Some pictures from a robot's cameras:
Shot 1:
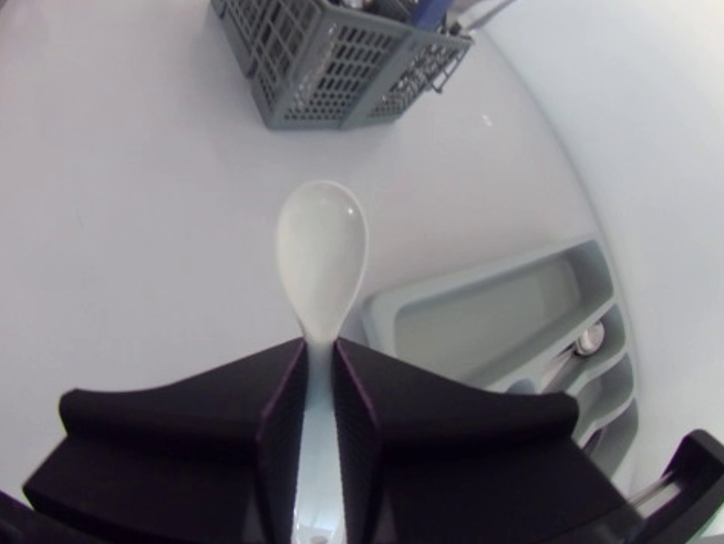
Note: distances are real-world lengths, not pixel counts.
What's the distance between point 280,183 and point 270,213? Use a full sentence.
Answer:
The real-world distance between point 280,183 and point 270,213 is approximately 1.1 inches.
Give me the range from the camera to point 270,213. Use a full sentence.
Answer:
The distance from the camera to point 270,213 comes out to 8.9 inches.
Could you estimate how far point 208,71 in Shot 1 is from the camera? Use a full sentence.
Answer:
Along the camera's viewing axis, point 208,71 in Shot 1 is 9.3 inches out.
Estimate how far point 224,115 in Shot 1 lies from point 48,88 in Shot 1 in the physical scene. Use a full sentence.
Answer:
The direct distance between point 48,88 in Shot 1 and point 224,115 in Shot 1 works out to 6.2 inches.
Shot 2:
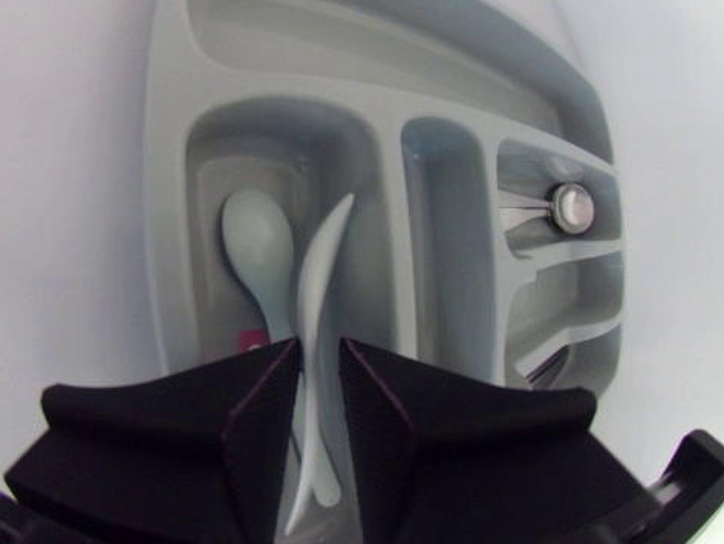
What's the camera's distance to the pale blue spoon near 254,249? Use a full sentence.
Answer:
The depth of the pale blue spoon near 254,249 is 4.2 inches.
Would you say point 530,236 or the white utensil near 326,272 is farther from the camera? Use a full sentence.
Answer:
Out of point 530,236 and the white utensil near 326,272, the one further from the camera is point 530,236.
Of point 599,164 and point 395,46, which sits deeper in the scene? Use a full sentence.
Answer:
Between point 599,164 and point 395,46, the one lying at greater depth is point 599,164.
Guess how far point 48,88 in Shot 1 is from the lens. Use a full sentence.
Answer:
Looking through the camera, point 48,88 in Shot 1 is about 6.2 inches away.
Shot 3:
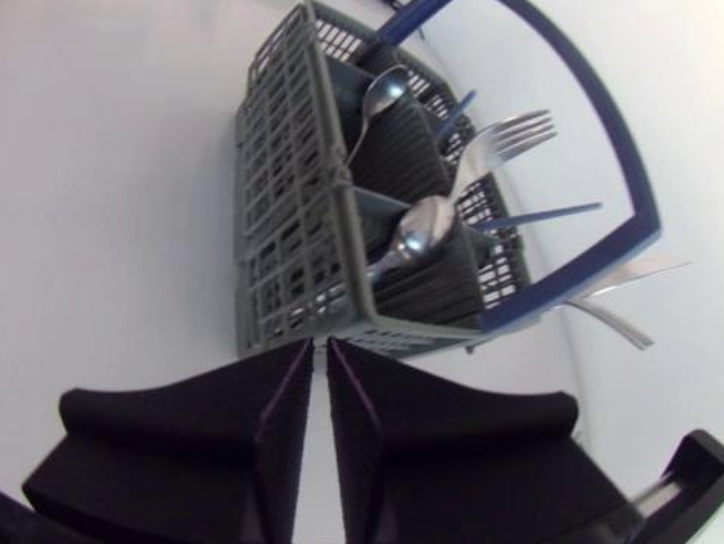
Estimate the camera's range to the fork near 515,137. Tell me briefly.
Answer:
The scene depth at the fork near 515,137 is 6.3 inches.
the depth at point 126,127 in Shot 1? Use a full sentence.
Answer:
The z-distance from the camera to point 126,127 in Shot 1 is 7.4 inches.
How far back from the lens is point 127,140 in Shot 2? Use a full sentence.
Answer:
The camera sees point 127,140 in Shot 2 at a depth of 3.6 inches.
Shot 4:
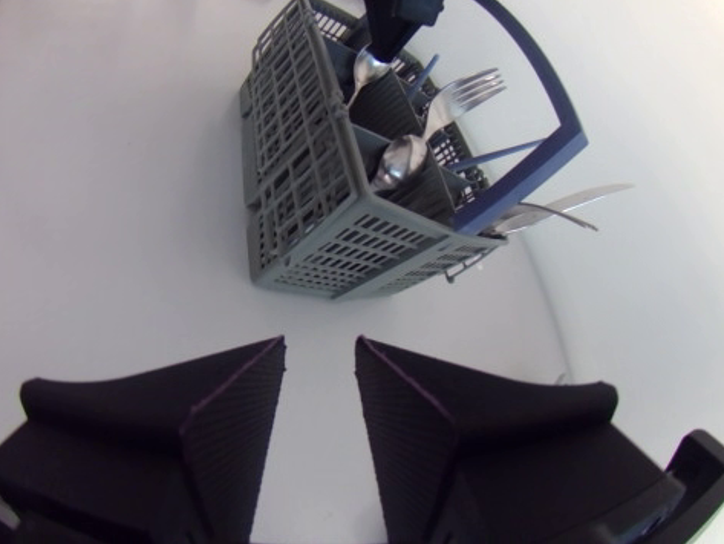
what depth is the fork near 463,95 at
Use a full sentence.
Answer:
The range from the camera to the fork near 463,95 is 8.1 inches.
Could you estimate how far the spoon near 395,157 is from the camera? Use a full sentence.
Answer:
From where the picture was taken, the spoon near 395,157 is about 7.9 inches away.
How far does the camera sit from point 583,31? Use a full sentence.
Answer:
The estimated depth of point 583,31 from the camera is 19.4 inches.
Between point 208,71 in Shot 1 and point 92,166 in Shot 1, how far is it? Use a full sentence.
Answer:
Point 208,71 in Shot 1 lies at a distance from point 92,166 in Shot 1 of about 5.1 inches.
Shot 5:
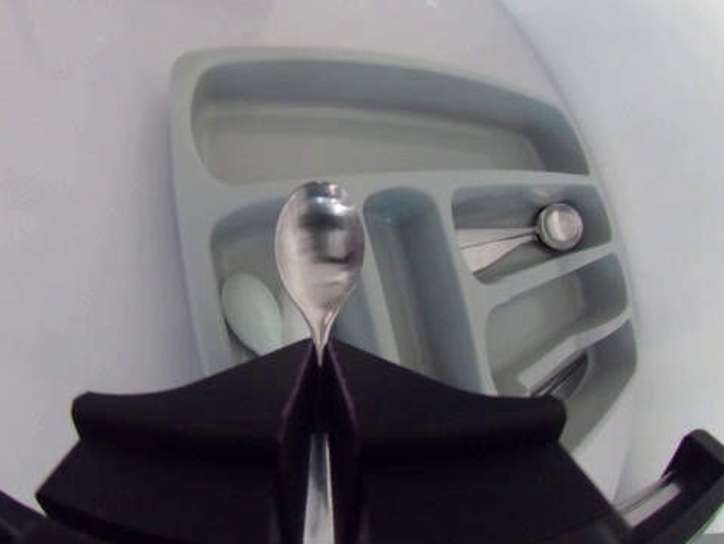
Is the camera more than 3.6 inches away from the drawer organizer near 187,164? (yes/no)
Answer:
yes
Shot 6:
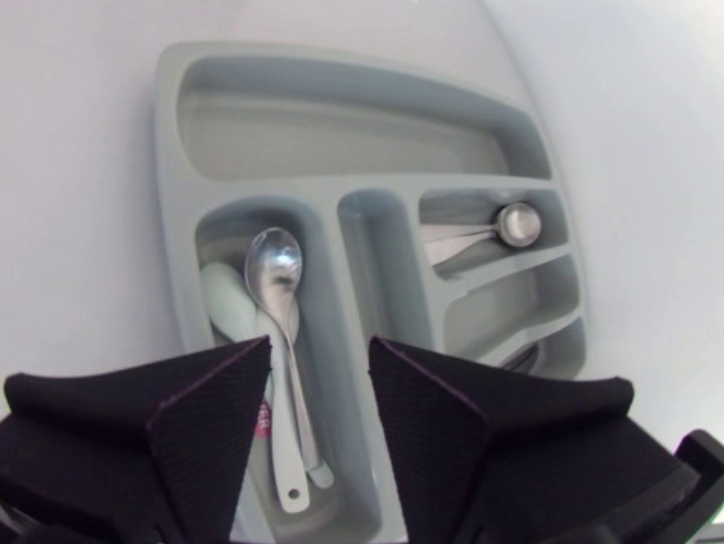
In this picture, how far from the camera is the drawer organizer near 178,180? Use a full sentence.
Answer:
The drawer organizer near 178,180 is at a depth of 4.9 inches.
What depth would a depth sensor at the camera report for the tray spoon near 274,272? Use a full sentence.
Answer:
The tray spoon near 274,272 has a depth from the camera of 6.2 inches.
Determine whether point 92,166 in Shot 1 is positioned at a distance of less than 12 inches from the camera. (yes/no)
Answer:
yes
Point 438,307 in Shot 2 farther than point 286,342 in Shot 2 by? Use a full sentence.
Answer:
From the viewpoint, point 438,307 in Shot 2 is farther than point 286,342 in Shot 2 by approximately 2.3 inches.
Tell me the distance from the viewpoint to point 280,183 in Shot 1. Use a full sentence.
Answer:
From the lens, point 280,183 in Shot 1 is about 9.3 inches away.
